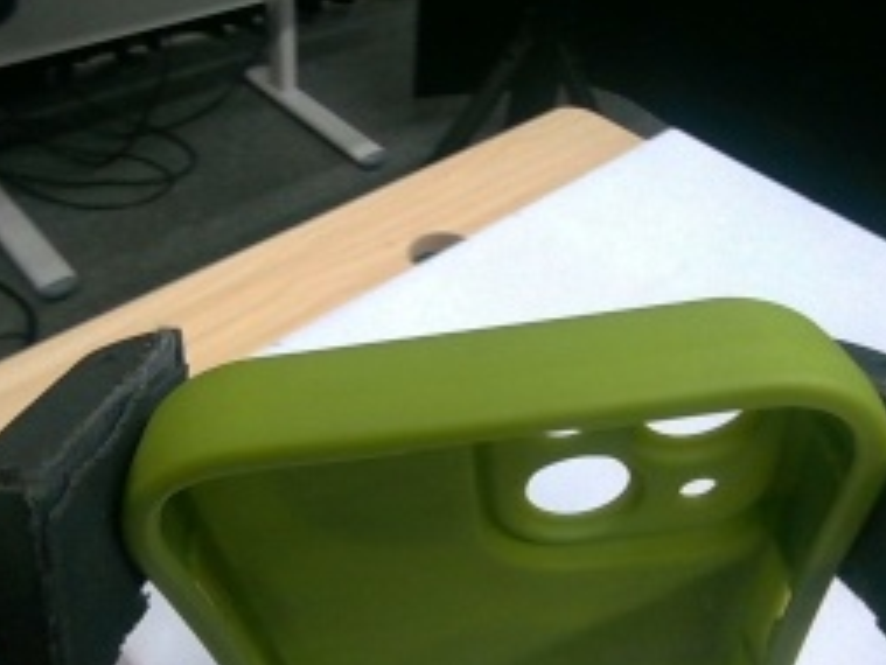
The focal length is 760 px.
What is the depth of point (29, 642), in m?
0.067
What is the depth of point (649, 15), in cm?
151.3
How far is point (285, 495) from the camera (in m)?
0.082
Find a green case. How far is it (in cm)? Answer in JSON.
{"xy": [414, 610], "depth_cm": 9.6}
